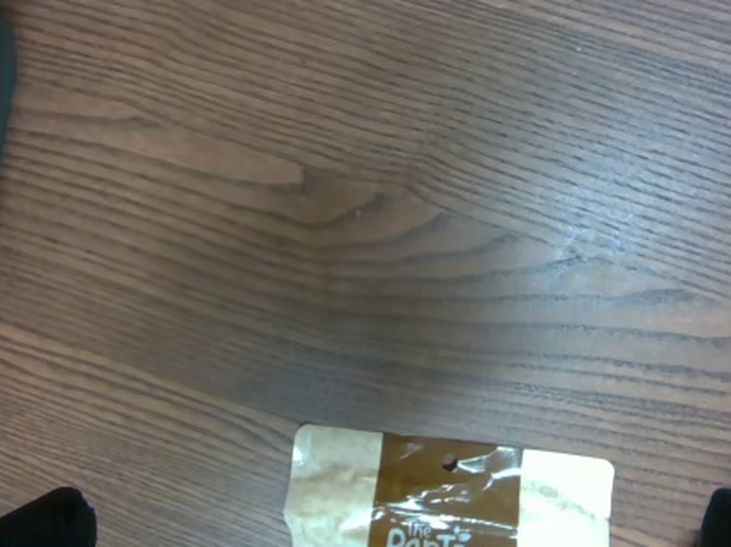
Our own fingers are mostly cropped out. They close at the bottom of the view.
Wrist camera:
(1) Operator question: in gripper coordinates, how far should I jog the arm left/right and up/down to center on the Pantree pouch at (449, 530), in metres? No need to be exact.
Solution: right: 0.03 metres / down: 0.14 metres
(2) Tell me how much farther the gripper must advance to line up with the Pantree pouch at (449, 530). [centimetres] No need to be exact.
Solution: 13 centimetres
